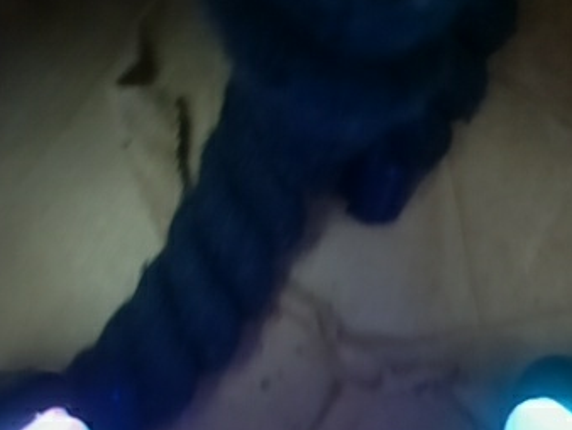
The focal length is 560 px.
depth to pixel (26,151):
9.1 cm
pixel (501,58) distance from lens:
9.4 cm
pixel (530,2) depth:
9.0 cm
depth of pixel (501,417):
8.9 cm
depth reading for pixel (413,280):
9.1 cm
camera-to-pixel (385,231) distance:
9.2 cm
